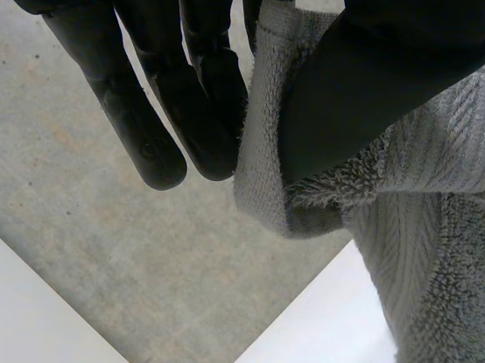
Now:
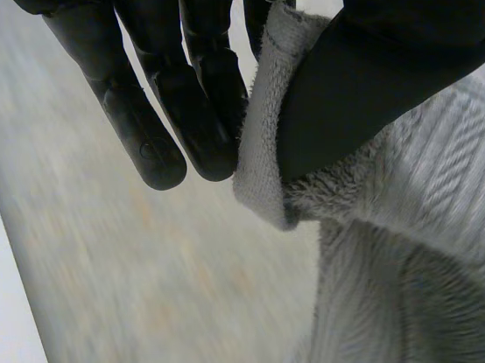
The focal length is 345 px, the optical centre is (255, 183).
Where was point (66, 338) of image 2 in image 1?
[39, 249]
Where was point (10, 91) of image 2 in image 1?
out of view
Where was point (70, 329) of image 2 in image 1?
[39, 243]
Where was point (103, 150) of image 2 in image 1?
[6, 95]
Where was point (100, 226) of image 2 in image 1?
[31, 160]
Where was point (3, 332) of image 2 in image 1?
out of view
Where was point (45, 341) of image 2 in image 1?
[23, 257]
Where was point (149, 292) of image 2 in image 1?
[92, 199]
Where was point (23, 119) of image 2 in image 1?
out of view
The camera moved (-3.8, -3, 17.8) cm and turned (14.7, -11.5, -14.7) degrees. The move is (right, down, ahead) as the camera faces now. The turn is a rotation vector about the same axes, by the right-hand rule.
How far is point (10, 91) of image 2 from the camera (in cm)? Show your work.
Same point in image 1: out of view, so can't triangulate
Depth by eye ~ 65.1 cm
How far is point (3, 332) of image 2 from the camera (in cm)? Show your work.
Same point in image 1: out of view, so can't triangulate
Depth by eye ~ 46.8 cm
